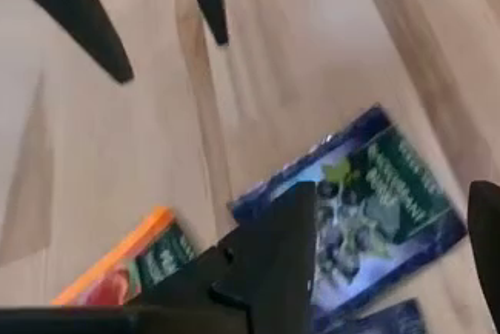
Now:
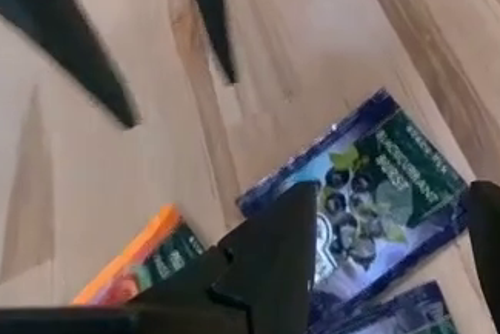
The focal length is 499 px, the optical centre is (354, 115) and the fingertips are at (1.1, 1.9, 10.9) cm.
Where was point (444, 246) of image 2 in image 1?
[427, 264]
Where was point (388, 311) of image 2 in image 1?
[368, 326]
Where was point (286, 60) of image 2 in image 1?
[287, 68]
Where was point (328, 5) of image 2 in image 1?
[331, 14]
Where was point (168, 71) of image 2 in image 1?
[170, 67]
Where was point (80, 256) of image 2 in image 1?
[76, 246]
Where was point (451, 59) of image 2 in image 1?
[448, 78]
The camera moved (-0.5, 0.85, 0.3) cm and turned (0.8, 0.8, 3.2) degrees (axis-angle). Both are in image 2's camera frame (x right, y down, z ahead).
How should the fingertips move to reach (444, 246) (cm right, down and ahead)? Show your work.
In image 1: (427, 264)
Lens distortion: small
Corrected for the turn = (427, 264) rotated by (-0.8, -0.8, -3.2) degrees = (429, 267)
Disparity in y = 267 − 246 = 21 px
Pixels from centre = 267 − 115 = 152 px
Depth = (focal length × move down − pixels from centre × move ahead) ÷ disparity = (499 × 0.85 − 152 × 0.3) ÷ 21 = (424.15 − 45.6) ÷ 21 = 378.55 ÷ 21 = 18.0 cm
Right of the camera = (x − centre x) × depth ÷ focal length = (444 − 354) × 18.0 ÷ 499 = 3.2 cm
Down from the camera = (y − centre y) × depth ÷ focal length = (246 − 115) × 18.0 ÷ 499 = 4.7 cm
From the fingertips = (right, down, depth) − fingertips = (3.2, 4.7, 18.0) − (1.1, 1.9, 10.9) = (2.1, 2.8, 7.1) cm
Between the fingers? no
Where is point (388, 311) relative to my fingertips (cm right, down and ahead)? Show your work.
In image 1: (368, 326)
Lens distortion: small
Corrected for the turn = (368, 326) rotated by (-0.8, -0.8, -3.2) degrees = (373, 333)
Disparity in y = 333 − 311 = 22 px
Pixels from centre = 333 − 115 = 218 px
Depth = (focal length × move down − pixels from centre × move ahead) ÷ disparity = (499 × 0.85 − 218 × 0.3) ÷ 22 = (424.15 − 65.4) ÷ 22 = 358.75 ÷ 22 = 16.3 cm
Right of the camera = (x − centre x) × depth ÷ focal length = (388 − 354) × 16.3 ÷ 499 = 1.1 cm
Down from the camera = (y − centre y) × depth ÷ focal length = (311 − 115) × 16.3 ÷ 499 = 6.4 cm
From the fingertips = (right, down, depth) − fingertips = (1.1, 6.4, 16.3) − (1.1, 1.9, 10.9) = (0.0, 4.5, 5.4) cm
Between the fingers? no
